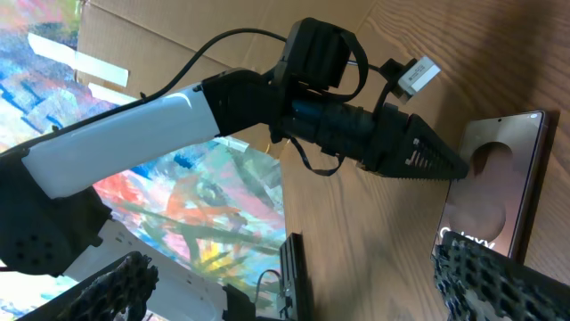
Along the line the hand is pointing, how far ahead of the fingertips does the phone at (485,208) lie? 16.0 cm.
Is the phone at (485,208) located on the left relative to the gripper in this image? No.
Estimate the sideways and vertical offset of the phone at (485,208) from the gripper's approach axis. 19.4 cm right, 8.6 cm down.
